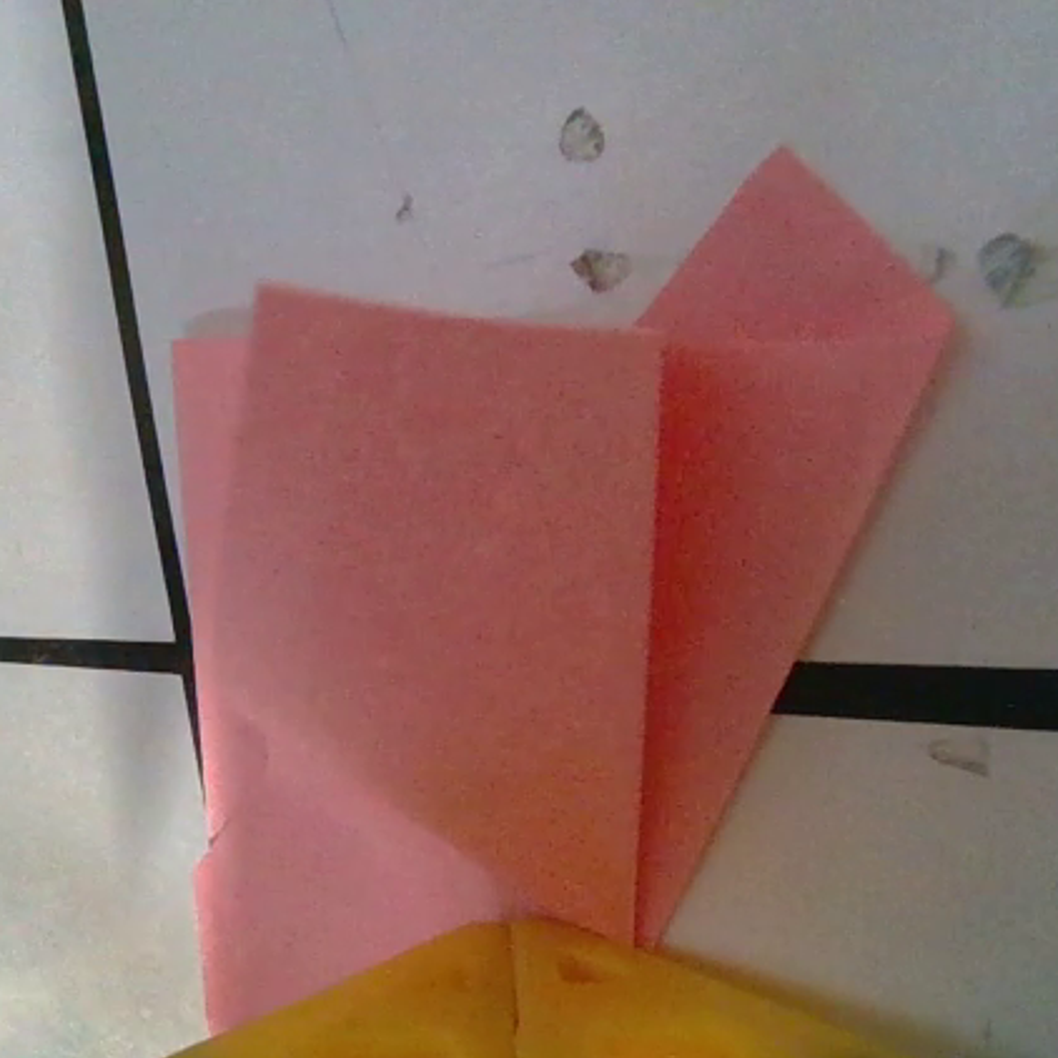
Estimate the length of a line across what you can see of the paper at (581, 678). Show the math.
True span ≈ 5.1 cm
Opposite edges: (508, 325), (634, 934)
Span in the image = √((634 - 508)² + (934 - 325)²) = 622 px
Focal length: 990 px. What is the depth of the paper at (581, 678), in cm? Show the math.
Depth = focal length × true span / span in the image = 990 × 5.1 / 622 = 8.1 cm
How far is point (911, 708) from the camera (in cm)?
6.6
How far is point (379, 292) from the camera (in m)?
0.088
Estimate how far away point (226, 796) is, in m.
0.117
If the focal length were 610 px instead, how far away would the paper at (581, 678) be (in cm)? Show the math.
Depth = focal length × true span / span in the image = 610 × 5.1 / 622 = 5.0 cm
